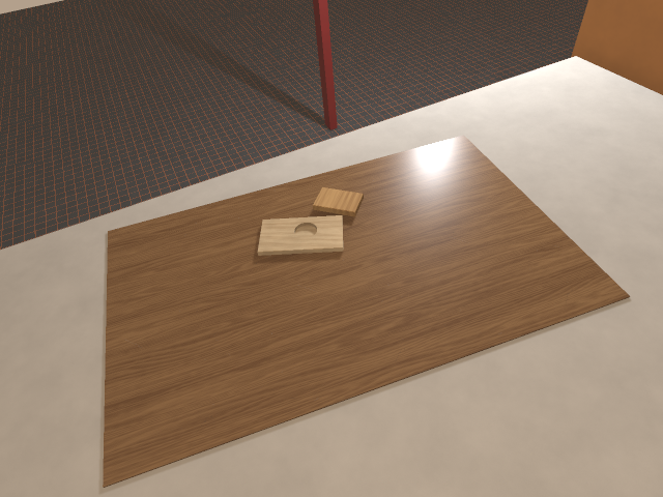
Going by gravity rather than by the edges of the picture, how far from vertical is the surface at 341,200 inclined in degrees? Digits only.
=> 90
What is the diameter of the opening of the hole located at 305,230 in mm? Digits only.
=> 36
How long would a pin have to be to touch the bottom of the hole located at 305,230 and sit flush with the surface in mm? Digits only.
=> 6
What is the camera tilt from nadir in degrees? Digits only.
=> 44
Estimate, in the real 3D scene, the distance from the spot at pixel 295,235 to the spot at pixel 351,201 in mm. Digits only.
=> 113
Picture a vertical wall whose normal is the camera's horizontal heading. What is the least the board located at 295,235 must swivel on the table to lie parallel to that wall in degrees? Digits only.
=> 0
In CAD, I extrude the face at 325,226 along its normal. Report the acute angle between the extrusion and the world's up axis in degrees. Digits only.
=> 0
